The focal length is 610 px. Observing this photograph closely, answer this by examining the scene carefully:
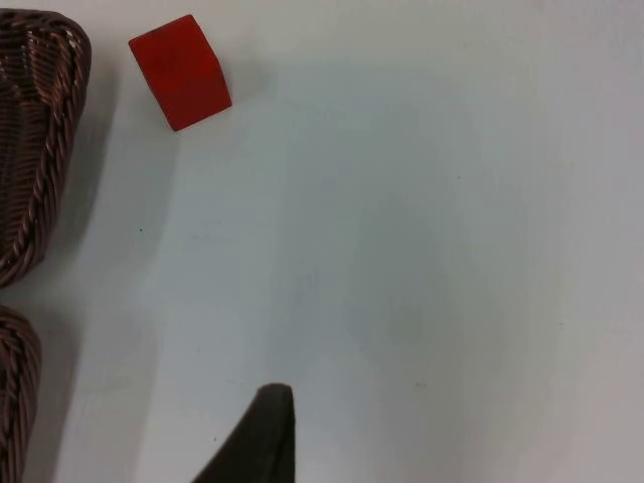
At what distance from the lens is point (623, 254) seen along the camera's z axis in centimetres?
41.5

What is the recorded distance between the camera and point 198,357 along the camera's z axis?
39.7 cm

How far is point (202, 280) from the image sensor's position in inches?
16.33

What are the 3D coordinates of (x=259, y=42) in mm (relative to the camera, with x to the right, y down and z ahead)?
(-48, -169, 481)

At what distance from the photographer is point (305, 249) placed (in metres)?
0.421

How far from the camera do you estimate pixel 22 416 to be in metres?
0.327

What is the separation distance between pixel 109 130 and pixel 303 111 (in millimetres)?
144

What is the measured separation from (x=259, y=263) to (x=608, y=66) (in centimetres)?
30.2

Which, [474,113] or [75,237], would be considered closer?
[75,237]

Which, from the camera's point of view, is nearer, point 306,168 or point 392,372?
point 392,372

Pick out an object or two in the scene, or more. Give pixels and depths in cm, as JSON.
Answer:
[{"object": "red cube", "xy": [180, 71], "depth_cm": 41.5}]

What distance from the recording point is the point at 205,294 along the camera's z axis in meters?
0.411

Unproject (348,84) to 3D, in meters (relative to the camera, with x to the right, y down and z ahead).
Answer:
(0.021, -0.133, 0.467)

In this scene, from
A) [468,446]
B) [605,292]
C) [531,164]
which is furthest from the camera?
[531,164]

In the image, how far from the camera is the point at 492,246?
0.419 metres

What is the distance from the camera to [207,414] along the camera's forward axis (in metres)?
0.384

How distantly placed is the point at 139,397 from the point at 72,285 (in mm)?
91

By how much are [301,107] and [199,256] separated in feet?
0.450
